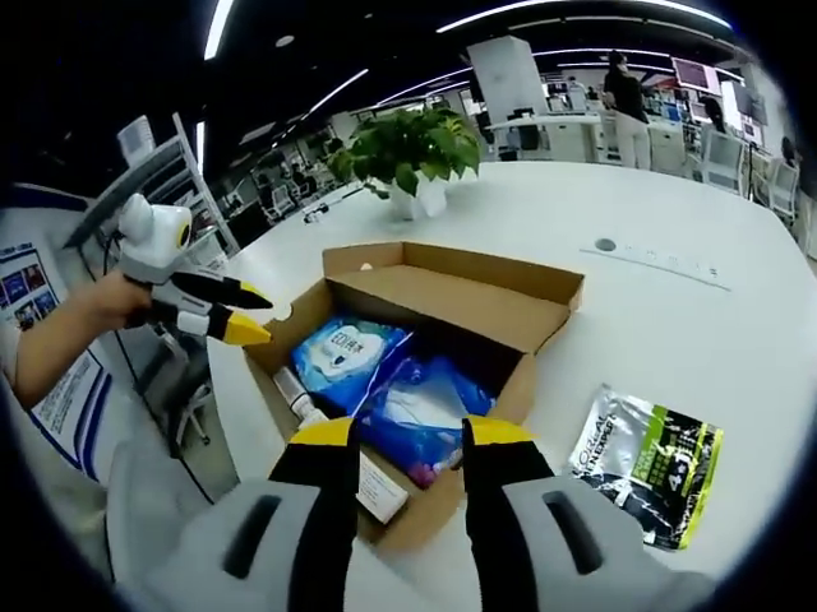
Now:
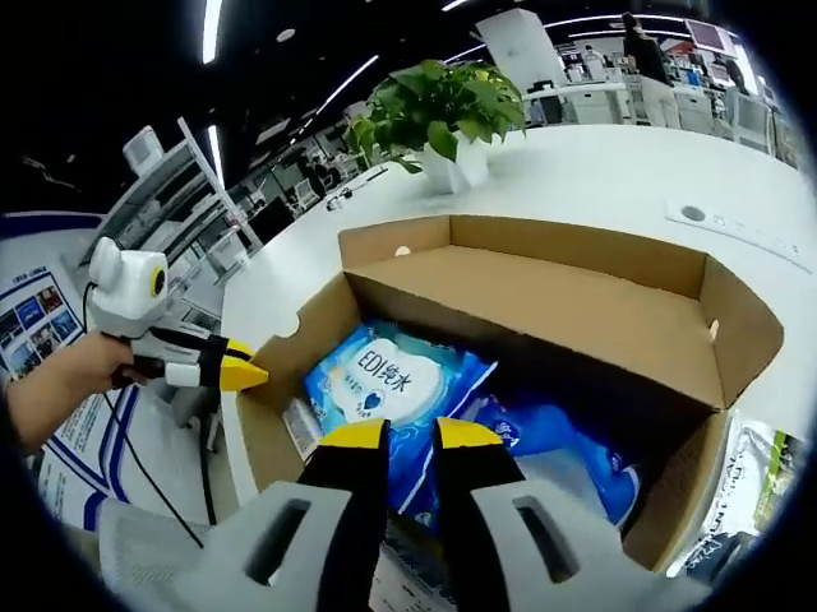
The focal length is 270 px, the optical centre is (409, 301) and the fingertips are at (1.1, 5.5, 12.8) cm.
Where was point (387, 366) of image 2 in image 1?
[350, 340]
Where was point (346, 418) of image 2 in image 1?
[322, 372]
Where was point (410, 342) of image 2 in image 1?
[366, 325]
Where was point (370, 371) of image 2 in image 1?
[339, 344]
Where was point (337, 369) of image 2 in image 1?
[316, 345]
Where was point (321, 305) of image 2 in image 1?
[307, 300]
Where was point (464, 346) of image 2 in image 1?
[396, 325]
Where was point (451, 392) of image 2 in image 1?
[385, 349]
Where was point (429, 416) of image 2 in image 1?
[374, 365]
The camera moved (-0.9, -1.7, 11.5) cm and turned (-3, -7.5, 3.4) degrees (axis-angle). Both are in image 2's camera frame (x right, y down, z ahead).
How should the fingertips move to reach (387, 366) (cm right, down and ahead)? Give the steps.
Same point in image 1: (350, 340)
Lens distortion: small
With the camera's turn undone = (350, 340) rotated by (3, 7.5, -3.4) degrees = (388, 327)
Parallax in y = 327 - 366 = -39 px
Pixels from centre = 327 - 301 = 26 px
Depth = (focal length * move down - pixels from centre * move ahead) / parallax = (270 * (-1.7) - 26 * 11.5) / (-39) = (-459 - 299) / (-39) = -758 / (-39) = 19.4 cm
Right of the camera: about -1.7 cm
Down from the camera: about 4.8 cm
Offset = (right, down, depth) - fingertips = (-1.7, 4.8, 19.4) - (1.1, 5.5, 12.8) = (-2.8, -0.7, 6.6) cm
Between the fingers? no
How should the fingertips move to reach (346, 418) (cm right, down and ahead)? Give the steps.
Same point in image 1: (322, 372)
Lens distortion: too large to triangulate
Depth by eye: about 17.7 cm
Right of the camera: about -4.6 cm
Down from the camera: about 8.5 cm
Offset = (right, down, depth) - fingertips = (-4.6, 8.5, 17.7) - (1.1, 5.5, 12.8) = (-5.7, 3.0, 4.9) cm
Between the fingers? no
